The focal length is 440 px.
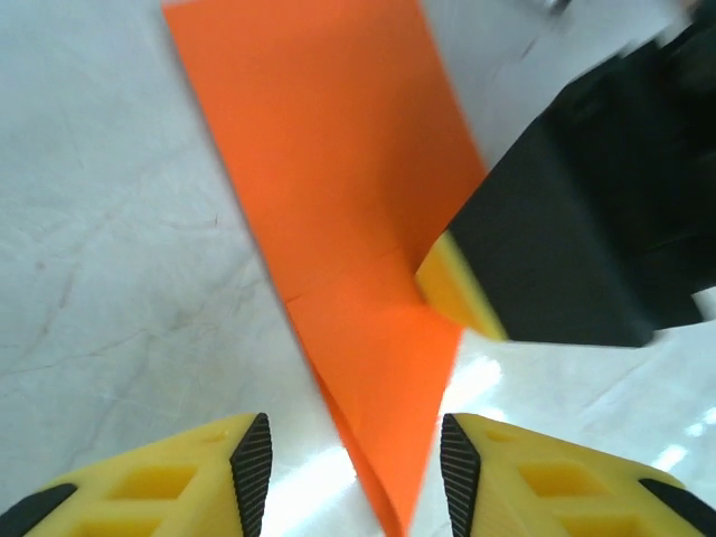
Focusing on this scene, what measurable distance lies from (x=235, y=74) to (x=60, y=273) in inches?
3.25

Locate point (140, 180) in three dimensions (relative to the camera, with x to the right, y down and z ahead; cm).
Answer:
(-6.5, -2.7, 13.4)

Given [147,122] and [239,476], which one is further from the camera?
[147,122]

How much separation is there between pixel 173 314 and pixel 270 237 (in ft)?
0.125

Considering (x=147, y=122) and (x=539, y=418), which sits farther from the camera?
(x=539, y=418)

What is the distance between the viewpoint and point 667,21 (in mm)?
214

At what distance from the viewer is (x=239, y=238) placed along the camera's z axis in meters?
0.142

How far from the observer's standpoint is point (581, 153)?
0.101 m

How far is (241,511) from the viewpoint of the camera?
0.237 feet

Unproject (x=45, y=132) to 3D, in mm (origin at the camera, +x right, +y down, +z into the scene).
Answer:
(-90, -40, 127)

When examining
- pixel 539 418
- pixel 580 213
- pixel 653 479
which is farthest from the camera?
pixel 539 418

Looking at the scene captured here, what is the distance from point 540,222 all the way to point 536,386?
9.3cm

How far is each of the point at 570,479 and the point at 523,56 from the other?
6.83 inches

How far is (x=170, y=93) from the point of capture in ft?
0.457

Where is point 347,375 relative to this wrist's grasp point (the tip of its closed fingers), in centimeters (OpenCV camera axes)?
(-0.2, 0.0, 5.6)

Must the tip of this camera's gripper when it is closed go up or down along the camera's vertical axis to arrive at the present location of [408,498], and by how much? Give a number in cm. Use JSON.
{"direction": "down", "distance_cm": 4.4}

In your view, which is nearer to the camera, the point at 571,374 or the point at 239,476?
the point at 239,476

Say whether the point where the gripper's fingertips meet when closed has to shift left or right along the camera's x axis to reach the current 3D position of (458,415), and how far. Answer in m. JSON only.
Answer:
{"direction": "right", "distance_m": 0.020}

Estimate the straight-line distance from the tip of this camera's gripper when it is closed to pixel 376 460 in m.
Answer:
0.064

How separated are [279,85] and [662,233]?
121 mm

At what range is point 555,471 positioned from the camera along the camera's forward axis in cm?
6.9

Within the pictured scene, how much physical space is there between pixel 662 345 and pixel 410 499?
0.441ft

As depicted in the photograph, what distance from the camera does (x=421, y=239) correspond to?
161mm

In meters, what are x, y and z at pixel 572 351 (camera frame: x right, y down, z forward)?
(0.090, 0.033, 0.178)

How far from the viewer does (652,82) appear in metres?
0.092

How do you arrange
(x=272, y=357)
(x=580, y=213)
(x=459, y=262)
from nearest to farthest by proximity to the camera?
(x=580, y=213) < (x=459, y=262) < (x=272, y=357)

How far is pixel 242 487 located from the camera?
7.3 cm
